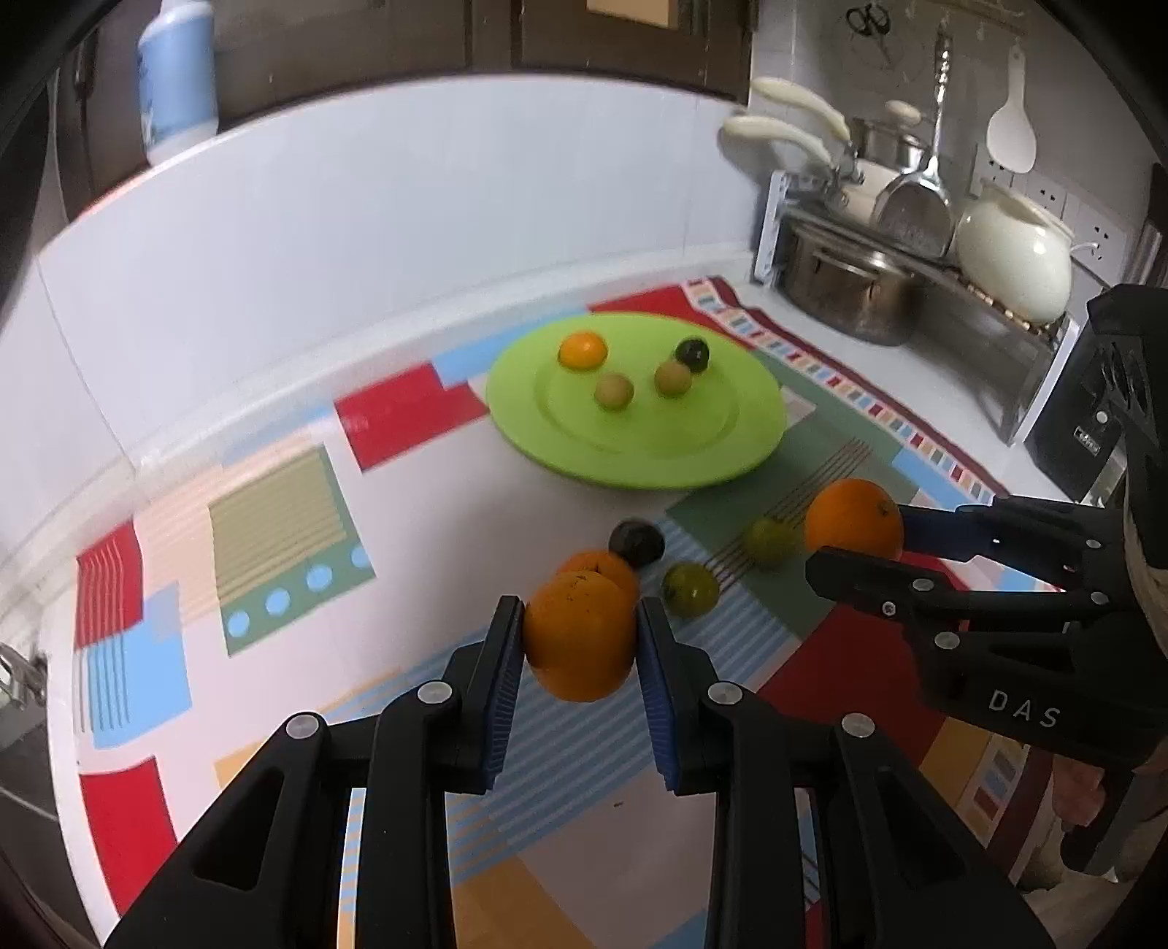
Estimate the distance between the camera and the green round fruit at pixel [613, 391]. About 0.303 meters
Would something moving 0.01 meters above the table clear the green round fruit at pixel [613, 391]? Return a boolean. False
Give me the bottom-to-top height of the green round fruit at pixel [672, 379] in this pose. About 0.028 meters
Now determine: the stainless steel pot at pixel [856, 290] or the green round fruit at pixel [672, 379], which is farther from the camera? The stainless steel pot
